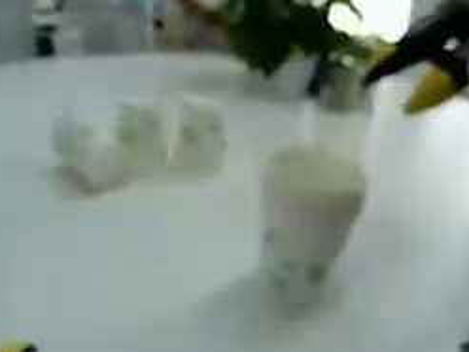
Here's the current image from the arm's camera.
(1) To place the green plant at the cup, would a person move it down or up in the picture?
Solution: down
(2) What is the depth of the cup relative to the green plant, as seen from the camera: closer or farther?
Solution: closer
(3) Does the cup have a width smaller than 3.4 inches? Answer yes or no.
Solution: yes
